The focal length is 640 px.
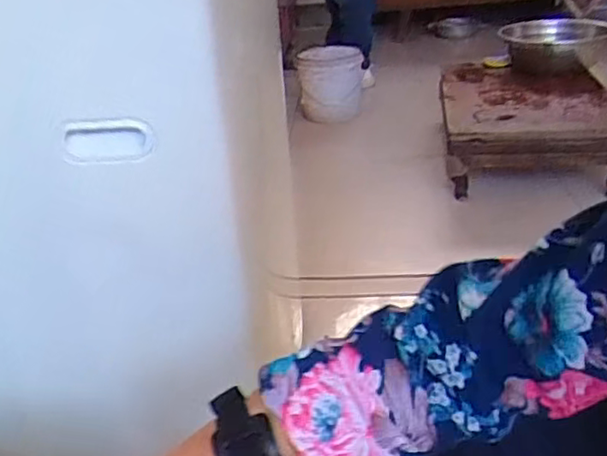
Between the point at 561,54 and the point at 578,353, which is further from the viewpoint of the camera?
the point at 561,54

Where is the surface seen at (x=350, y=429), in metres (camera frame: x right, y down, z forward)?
(0.025, 0.107, 0.340)

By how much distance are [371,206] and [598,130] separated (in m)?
0.732

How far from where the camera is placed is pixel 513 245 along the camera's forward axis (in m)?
1.671

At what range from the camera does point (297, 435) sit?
1.117ft

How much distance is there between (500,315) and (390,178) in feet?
5.627

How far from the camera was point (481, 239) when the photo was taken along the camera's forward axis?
1679 millimetres

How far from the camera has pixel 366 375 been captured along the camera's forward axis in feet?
1.123

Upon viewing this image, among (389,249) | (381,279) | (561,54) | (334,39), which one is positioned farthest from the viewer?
(334,39)

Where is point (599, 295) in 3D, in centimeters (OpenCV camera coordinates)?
(13.1, 3.0, 28.7)

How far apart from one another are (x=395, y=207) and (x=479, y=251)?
0.423 m

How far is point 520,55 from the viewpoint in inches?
77.68

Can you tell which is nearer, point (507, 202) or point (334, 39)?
point (507, 202)

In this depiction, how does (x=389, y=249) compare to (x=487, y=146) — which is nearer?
(x=487, y=146)

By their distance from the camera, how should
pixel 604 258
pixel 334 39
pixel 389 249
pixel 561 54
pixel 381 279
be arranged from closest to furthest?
pixel 604 258
pixel 381 279
pixel 561 54
pixel 389 249
pixel 334 39

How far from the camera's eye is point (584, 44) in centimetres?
191.5

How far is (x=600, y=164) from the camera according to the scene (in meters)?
1.592

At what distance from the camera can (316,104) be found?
2.392m

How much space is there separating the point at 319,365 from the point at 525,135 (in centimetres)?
140.1

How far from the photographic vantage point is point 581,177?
1623 mm

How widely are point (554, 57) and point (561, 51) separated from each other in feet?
0.130

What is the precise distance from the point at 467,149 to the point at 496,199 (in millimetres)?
154

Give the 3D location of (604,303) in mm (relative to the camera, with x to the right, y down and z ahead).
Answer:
(133, 33, 286)
